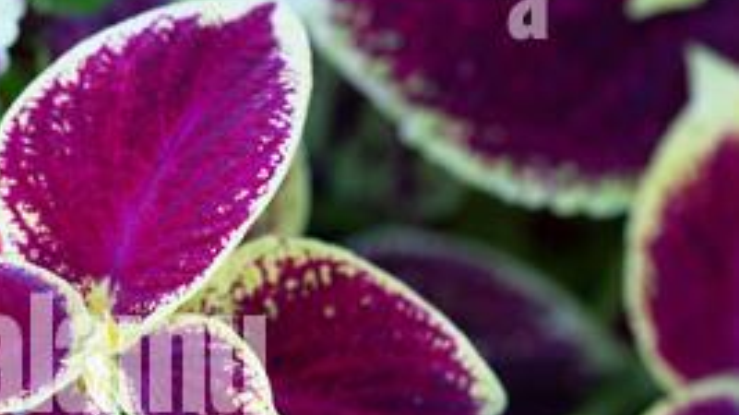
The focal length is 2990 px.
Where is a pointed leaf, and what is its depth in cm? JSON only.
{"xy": [153, 150], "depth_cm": 50.5}
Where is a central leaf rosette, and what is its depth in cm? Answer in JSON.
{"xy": [150, 341], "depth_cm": 50.5}
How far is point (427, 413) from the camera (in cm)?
52.9
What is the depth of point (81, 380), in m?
0.505
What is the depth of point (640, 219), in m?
0.596
